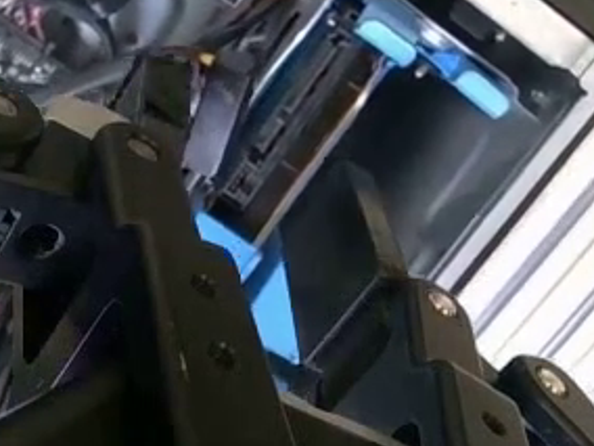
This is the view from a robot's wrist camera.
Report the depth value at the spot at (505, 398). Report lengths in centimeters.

10.2 cm

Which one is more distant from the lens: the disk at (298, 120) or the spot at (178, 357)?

the disk at (298, 120)

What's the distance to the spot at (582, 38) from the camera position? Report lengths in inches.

8.4 in

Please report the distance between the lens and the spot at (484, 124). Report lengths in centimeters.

27.0 cm

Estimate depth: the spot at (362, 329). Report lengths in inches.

5.0 in

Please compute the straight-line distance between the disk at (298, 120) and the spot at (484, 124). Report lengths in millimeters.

77 mm

